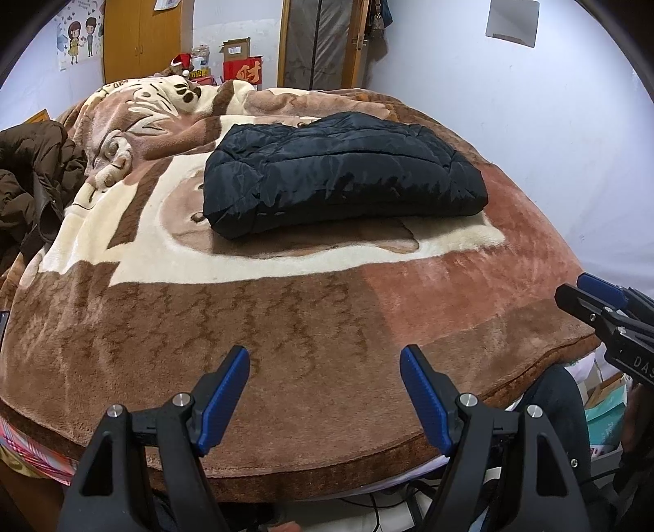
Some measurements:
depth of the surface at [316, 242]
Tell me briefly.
Around 37.2 centimeters.
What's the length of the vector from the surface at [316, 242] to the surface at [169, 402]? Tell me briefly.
About 32.2 centimeters.
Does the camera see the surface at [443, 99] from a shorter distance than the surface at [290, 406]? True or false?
False.
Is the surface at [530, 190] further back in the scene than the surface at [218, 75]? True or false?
False.
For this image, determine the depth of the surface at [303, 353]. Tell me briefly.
About 25.5 centimeters.
